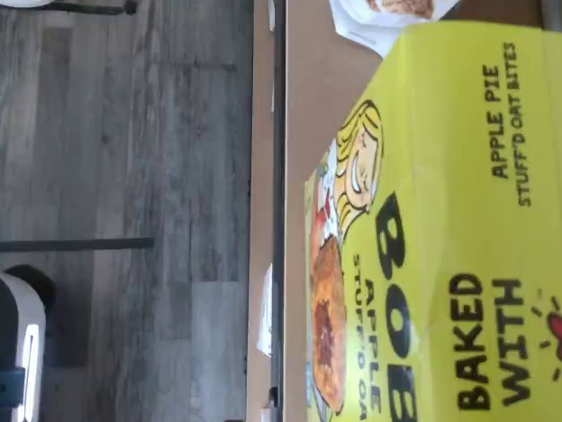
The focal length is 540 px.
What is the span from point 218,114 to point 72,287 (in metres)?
0.411

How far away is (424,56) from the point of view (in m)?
0.132

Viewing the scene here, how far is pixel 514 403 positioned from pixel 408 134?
64 millimetres

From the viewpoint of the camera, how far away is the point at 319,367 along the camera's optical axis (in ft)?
0.725

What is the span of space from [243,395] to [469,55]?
0.885 metres

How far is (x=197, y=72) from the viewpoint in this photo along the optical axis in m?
1.062

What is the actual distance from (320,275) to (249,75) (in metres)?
0.899

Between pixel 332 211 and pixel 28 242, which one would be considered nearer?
pixel 332 211

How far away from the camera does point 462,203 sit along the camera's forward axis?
4.88 inches

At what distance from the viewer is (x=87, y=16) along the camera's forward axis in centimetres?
107.0

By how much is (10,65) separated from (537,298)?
1.114 m

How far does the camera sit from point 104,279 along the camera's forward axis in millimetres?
959

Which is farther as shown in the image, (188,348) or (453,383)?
(188,348)

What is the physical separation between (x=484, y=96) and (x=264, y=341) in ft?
2.242

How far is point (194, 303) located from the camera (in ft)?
3.161

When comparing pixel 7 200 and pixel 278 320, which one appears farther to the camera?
pixel 7 200

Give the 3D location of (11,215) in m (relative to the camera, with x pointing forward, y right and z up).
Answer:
(0.972, -0.476, -0.009)

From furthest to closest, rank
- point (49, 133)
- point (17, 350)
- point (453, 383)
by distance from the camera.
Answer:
1. point (49, 133)
2. point (17, 350)
3. point (453, 383)

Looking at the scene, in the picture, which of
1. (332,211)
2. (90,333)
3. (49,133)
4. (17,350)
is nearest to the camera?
(332,211)

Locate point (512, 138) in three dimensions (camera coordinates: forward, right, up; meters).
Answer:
(0.128, 0.054, 0.017)

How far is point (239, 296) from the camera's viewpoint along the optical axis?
3.194ft

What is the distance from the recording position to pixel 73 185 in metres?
0.992

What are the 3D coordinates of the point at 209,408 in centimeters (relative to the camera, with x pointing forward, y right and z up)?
(92.6, -12.2, -33.5)
